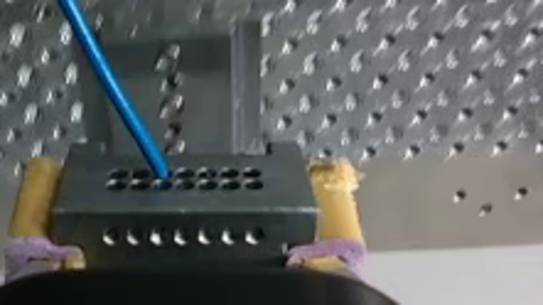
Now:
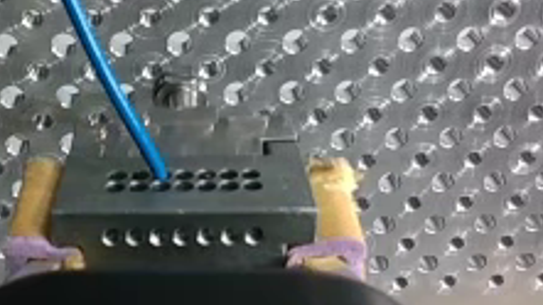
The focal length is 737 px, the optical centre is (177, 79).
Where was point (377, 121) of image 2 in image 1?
[348, 5]
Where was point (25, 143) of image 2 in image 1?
[27, 34]
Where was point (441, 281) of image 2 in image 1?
[406, 150]
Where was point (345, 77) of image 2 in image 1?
out of view
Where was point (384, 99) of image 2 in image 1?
out of view
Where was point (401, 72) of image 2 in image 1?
out of view
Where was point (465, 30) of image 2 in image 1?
out of view
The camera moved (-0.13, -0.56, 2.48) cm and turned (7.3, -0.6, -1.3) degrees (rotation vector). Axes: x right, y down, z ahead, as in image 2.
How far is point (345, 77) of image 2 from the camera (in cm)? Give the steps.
In image 1: out of view, so can't triangulate
Estimated depth ≈ 26.2 cm
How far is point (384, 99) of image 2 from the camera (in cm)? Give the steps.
In image 1: out of view, so can't triangulate
Estimated depth ≈ 26.6 cm
